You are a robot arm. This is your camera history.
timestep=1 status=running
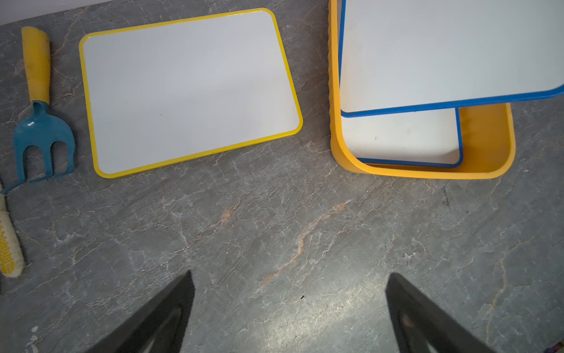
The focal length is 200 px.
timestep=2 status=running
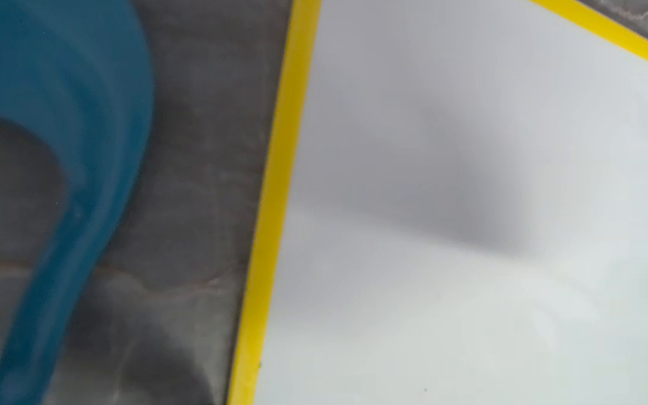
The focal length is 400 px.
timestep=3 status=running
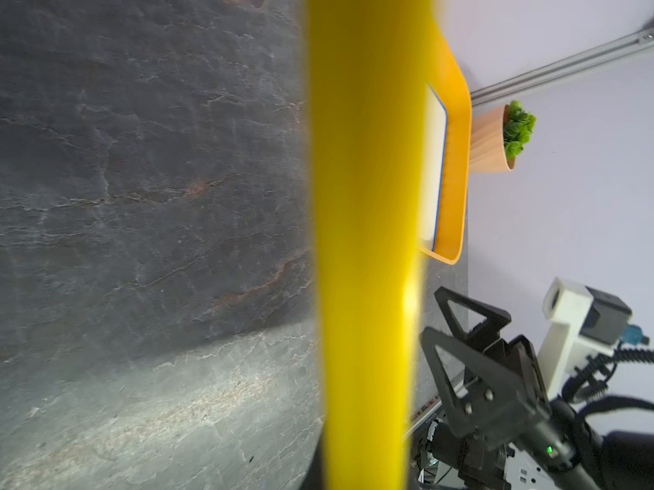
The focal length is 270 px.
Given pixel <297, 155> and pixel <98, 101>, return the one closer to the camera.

Pixel <98, 101>.

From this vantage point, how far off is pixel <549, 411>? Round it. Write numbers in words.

Nineteen centimetres.

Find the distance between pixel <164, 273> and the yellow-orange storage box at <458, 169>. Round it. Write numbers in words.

Fifty centimetres.

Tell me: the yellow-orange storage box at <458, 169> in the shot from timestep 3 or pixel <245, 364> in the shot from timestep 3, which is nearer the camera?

Pixel <245, 364> in the shot from timestep 3.

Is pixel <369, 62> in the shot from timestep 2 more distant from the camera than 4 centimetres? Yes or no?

Yes.

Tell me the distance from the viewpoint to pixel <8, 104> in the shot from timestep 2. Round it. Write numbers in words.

Eight centimetres.

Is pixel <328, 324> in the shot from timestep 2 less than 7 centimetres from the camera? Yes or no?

No.

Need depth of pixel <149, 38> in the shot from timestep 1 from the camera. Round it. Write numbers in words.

Thirty-one centimetres.

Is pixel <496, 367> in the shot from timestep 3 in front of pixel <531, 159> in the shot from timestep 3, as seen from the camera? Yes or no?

Yes.

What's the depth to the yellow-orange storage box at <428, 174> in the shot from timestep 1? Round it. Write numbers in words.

Twenty-four centimetres.

